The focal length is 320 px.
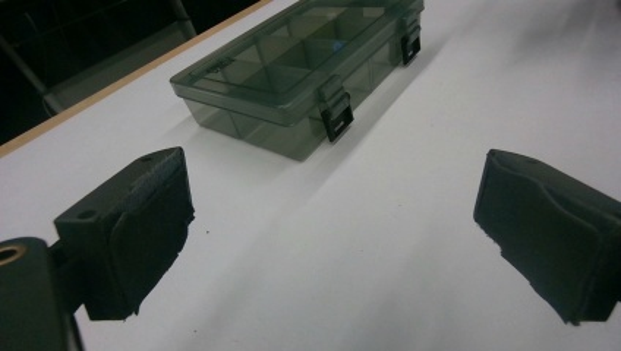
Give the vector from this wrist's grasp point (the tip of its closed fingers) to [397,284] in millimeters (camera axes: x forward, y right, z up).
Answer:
(33, 30, -48)

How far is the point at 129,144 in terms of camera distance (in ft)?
0.96

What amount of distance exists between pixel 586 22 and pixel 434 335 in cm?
31.4

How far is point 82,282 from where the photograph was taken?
0.210 ft

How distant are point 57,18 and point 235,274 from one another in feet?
6.04

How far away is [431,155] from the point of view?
0.653ft

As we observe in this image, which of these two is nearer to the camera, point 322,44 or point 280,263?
point 280,263

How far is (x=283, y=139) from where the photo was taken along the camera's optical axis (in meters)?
0.21

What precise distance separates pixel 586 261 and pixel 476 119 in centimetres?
17.3

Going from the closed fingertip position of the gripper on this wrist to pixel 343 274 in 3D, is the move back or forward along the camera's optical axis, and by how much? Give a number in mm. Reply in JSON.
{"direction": "forward", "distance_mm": 43}

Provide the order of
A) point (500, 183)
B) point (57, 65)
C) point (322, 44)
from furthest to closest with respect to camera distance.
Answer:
point (57, 65) > point (322, 44) > point (500, 183)

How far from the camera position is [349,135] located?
0.23 m

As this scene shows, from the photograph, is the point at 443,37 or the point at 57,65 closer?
the point at 443,37

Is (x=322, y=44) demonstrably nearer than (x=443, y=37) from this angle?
Yes

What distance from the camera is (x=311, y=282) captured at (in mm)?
155

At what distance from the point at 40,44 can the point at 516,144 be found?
5.995 feet

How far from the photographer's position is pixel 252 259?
17.2 centimetres

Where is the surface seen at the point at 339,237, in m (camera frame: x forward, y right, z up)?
(0.170, 0.015, -0.033)

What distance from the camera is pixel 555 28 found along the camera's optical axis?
280mm

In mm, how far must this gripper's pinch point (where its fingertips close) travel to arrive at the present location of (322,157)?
110

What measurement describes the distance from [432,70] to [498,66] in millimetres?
50

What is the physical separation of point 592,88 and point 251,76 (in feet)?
0.78

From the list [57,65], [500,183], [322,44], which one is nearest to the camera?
[500,183]

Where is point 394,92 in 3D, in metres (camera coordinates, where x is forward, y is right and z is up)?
(0.259, 0.069, 0.068)

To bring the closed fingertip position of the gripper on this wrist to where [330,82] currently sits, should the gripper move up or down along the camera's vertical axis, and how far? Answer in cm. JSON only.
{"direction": "up", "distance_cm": 6.3}

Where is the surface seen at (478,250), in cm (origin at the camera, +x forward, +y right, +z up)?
(14.8, 7.9, -3.5)

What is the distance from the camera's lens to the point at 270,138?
0.23 meters
